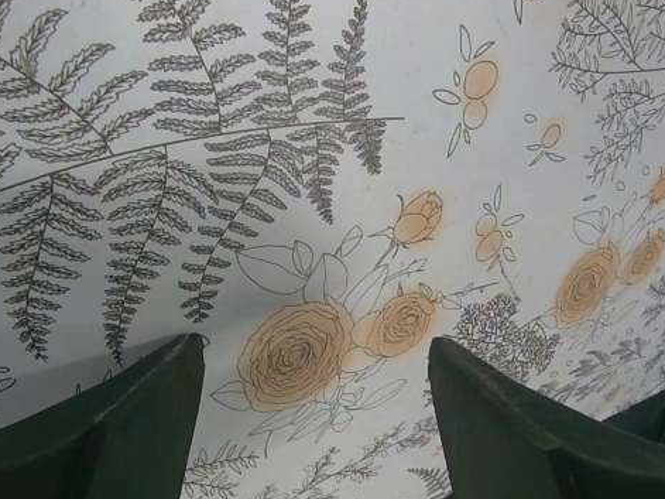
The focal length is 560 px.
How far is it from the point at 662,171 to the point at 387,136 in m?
0.153

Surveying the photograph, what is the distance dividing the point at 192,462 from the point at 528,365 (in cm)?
15.8

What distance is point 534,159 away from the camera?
191 mm

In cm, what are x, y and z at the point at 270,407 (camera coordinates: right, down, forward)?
(-2.0, 5.1, 17.5)

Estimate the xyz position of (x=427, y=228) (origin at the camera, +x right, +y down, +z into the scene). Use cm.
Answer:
(3.0, -0.7, 17.8)

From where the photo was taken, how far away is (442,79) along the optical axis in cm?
15.6

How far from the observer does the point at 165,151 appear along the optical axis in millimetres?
124

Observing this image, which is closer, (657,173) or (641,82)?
(641,82)

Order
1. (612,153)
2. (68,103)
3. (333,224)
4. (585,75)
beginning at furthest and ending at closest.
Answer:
(612,153) > (585,75) > (333,224) > (68,103)

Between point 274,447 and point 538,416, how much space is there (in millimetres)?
117

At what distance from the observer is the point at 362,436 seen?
0.208 meters

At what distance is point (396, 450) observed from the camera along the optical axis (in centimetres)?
22.5

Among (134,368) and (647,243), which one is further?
(647,243)

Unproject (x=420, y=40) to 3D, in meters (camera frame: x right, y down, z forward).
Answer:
(0.023, -0.054, 0.147)

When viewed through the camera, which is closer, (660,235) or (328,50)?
(328,50)

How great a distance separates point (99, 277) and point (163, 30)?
0.185ft

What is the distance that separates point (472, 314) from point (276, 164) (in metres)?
0.109

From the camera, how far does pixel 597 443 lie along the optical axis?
0.077 meters

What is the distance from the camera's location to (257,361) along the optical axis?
164mm

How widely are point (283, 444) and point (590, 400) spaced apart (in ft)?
0.670

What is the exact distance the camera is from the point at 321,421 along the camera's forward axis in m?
0.192

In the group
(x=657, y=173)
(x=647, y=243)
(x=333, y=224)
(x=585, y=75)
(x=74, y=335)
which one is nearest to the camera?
(x=74, y=335)

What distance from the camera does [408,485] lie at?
24.4cm
